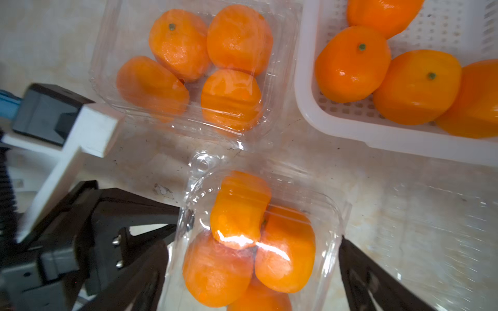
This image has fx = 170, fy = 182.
(1) Would shoving the orange at pixel (x=351, y=65) leftward bring it closer to the middle of the picture?
Solution: yes
(2) Which side of centre, right or left, is the only one the part of the container at pixel (x=130, y=16) is absent from?
Solution: right
(3) If a printed copy of the photo were rotated by 180 degrees once, where would the container at pixel (x=130, y=16) be, left or right?
Solution: right
